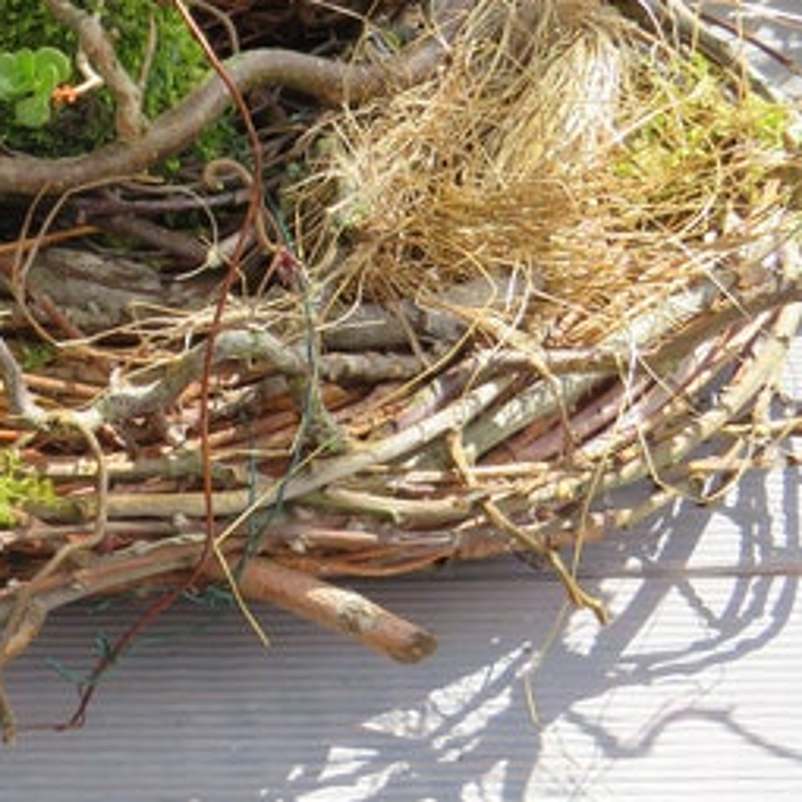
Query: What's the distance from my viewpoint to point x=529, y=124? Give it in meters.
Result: about 0.914 m
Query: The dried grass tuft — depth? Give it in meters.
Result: about 0.903 m
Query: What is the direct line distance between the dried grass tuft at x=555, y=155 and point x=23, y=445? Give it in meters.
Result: about 0.209 m
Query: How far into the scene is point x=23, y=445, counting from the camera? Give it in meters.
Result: about 0.800 m
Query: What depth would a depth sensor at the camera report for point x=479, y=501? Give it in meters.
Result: about 0.794 m
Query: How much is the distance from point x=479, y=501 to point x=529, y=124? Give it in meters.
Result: about 0.160 m
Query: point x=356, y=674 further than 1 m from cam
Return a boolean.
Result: false
